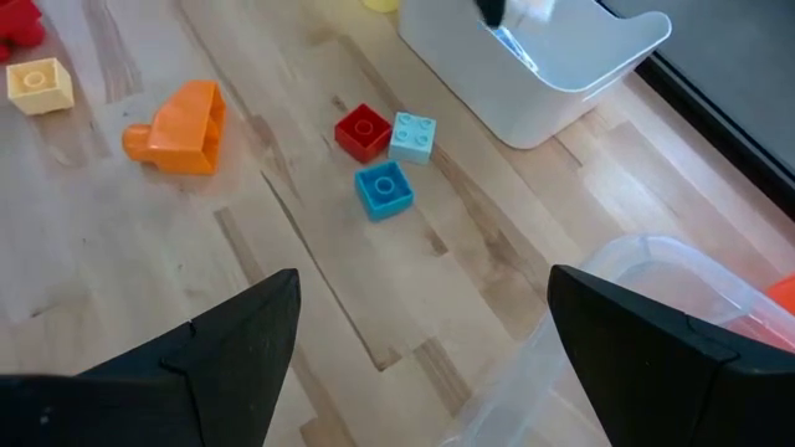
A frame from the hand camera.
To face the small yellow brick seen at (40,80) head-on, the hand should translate 28 centimeters to the left and 5 centimeters up.
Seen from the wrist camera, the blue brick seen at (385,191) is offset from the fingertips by 2 centimeters to the left.
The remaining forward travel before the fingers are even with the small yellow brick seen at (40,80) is 22 centimeters.
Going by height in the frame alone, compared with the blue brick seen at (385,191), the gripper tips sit lower.
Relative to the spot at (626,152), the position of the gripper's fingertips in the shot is lower.
